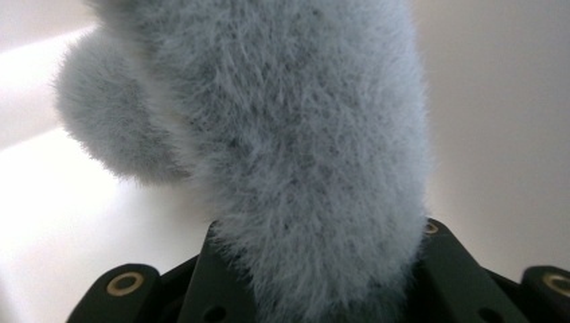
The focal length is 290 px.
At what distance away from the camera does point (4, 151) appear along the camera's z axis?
0.497ft

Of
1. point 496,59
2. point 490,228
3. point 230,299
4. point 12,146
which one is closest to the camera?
point 230,299

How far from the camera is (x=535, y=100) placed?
23.0 centimetres

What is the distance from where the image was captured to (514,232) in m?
0.206

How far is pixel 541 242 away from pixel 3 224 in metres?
0.337

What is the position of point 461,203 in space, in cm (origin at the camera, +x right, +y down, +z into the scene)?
(12.3, 2.9, 20.2)

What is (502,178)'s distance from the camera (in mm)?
211

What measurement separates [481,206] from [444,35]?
13.0cm

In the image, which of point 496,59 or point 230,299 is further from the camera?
point 496,59

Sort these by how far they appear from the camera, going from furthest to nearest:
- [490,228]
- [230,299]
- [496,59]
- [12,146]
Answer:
[496,59] > [490,228] > [12,146] > [230,299]

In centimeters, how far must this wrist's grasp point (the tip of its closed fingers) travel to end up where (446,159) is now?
13.8

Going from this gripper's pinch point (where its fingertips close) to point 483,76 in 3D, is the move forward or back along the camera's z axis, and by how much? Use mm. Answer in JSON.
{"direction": "forward", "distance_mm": 109}

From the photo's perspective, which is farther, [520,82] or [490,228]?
[520,82]

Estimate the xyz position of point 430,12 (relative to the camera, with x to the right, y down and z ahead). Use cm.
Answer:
(11.2, -11.4, 22.2)

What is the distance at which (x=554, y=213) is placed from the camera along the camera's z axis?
21.5 cm

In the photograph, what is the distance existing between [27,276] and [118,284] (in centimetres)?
13.6

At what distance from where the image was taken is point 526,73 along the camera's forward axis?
0.232 metres

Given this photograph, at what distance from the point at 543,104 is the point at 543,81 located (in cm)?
2.0

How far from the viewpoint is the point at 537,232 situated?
0.210 metres

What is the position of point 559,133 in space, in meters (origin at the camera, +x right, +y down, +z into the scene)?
(0.217, -0.022, 0.229)

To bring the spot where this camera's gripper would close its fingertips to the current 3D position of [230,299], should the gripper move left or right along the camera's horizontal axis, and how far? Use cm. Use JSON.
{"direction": "left", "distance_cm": 2.0}

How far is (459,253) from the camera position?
0.065 meters

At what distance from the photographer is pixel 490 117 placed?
0.712 feet

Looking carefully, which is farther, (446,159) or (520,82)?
(520,82)

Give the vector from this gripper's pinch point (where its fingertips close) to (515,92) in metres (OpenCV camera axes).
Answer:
(0.171, -0.062, 0.113)

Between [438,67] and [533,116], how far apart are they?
8.8 cm
